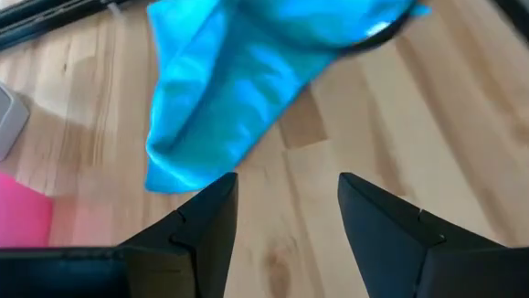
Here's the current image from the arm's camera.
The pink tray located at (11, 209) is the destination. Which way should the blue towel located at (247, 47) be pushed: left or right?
left
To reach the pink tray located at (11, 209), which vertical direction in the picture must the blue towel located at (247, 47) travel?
down
